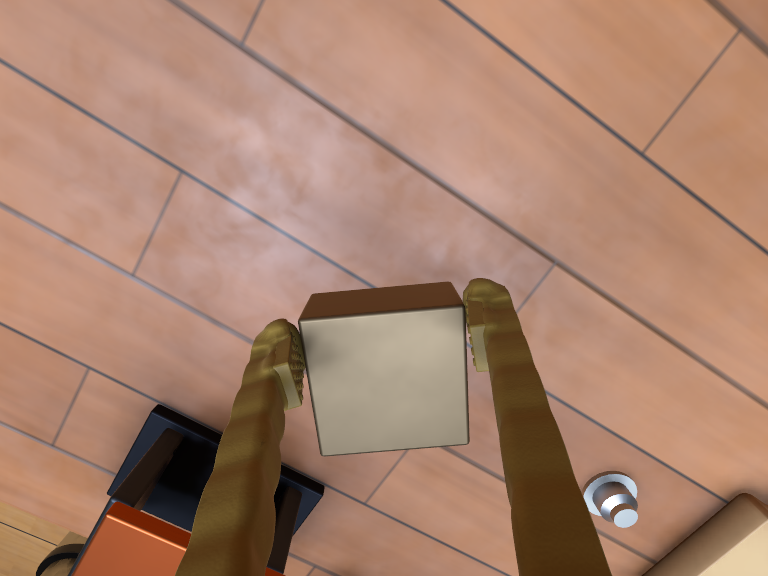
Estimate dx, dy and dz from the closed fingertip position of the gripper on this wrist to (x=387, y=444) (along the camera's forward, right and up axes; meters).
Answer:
(0.010, 0.002, -0.055)

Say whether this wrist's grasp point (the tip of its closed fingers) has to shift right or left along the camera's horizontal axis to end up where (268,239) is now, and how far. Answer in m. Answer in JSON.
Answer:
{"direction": "left", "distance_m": 0.083}

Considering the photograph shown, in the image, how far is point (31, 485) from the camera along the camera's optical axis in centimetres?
35.4

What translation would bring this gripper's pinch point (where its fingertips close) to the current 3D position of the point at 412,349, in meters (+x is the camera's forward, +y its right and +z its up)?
(-0.005, 0.013, -0.009)

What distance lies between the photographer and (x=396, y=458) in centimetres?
34.8

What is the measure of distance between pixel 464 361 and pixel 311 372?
0.07 m

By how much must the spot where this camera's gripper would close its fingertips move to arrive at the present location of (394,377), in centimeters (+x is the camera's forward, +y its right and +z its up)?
(-0.1, 0.5, -2.2)

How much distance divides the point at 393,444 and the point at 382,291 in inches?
2.78

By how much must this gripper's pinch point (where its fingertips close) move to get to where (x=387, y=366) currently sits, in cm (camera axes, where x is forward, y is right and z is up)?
(-0.2, 0.2, -1.7)

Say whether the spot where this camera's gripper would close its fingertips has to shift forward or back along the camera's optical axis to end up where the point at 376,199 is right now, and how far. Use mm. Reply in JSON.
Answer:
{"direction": "forward", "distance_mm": 108}

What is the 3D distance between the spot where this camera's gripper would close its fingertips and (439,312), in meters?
0.03

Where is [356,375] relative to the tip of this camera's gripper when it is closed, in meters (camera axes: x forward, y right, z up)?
(-0.001, -0.011, -0.021)

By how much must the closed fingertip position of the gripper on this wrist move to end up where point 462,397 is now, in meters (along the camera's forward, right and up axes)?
(0.003, 0.035, -0.031)

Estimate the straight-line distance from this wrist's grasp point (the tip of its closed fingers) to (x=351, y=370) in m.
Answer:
0.02

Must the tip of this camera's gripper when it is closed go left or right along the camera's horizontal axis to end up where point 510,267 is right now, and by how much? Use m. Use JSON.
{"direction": "right", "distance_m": 0.095}

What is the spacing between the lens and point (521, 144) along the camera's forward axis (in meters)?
0.27

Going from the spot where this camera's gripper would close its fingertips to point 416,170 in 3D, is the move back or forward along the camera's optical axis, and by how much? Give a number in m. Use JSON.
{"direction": "forward", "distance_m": 0.103}

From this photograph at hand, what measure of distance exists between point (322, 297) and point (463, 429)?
0.291ft

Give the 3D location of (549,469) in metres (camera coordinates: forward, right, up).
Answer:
(0.073, 0.030, -0.033)

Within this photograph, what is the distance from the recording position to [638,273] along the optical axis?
29.9 centimetres
